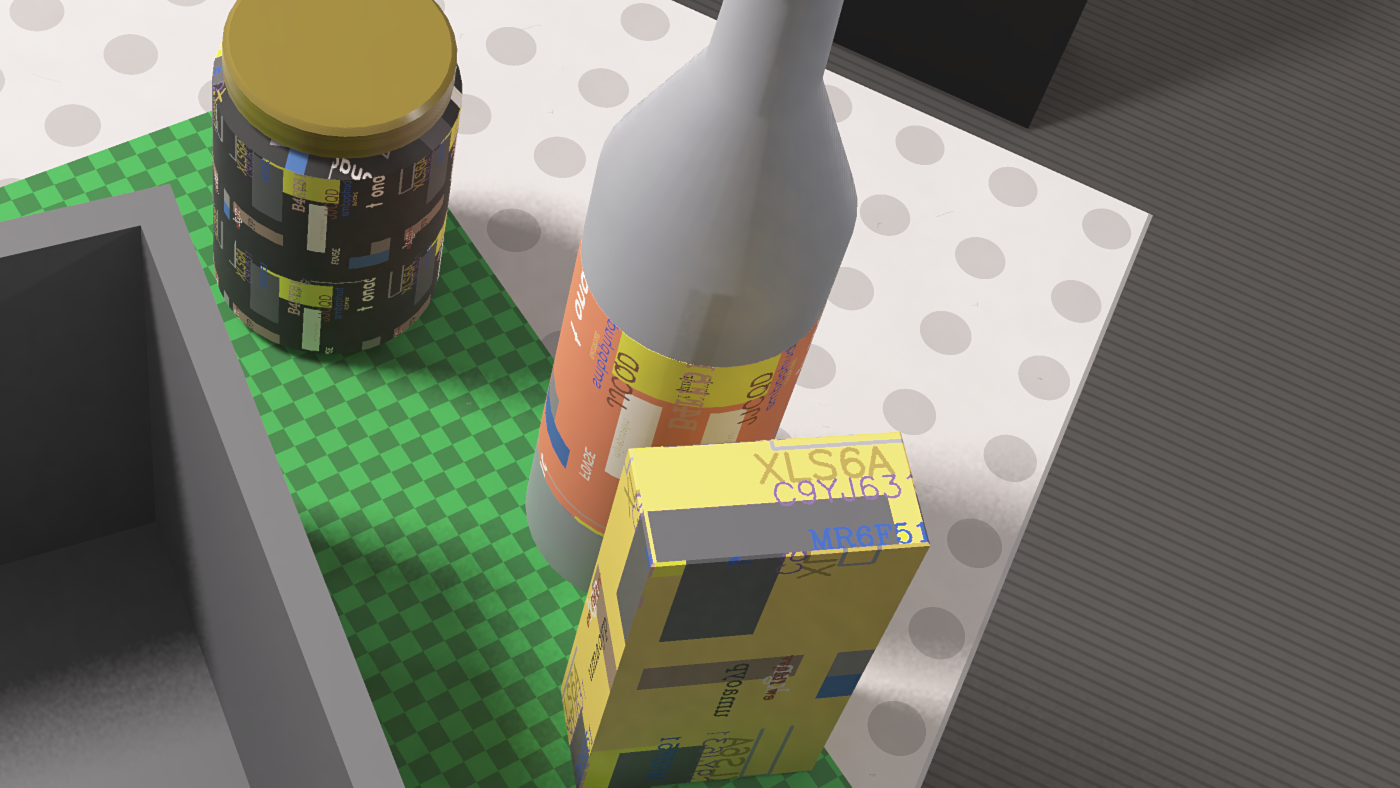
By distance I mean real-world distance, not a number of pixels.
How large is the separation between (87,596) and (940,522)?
299 mm

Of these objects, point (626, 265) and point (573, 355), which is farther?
point (573, 355)

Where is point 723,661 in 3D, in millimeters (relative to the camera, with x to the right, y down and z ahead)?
(7, 79, 676)

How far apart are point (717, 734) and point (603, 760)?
37mm

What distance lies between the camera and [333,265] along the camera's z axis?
0.768 metres

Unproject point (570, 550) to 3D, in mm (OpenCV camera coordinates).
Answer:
(-44, 53, 771)

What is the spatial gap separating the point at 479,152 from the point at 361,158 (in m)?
0.155

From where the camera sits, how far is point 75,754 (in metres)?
0.719

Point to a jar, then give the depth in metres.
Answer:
(332,166), 0.728 metres

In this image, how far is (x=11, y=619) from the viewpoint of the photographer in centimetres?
74.0

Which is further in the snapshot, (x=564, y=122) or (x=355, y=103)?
(x=564, y=122)

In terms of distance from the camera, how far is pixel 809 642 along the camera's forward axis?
67.5 cm

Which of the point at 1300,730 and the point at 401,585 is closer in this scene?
the point at 401,585

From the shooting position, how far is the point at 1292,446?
1.956 metres

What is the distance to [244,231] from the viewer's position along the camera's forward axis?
769mm

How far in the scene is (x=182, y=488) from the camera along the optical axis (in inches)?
27.11

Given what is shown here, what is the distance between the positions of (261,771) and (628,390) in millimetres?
161

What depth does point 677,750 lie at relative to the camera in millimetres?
728
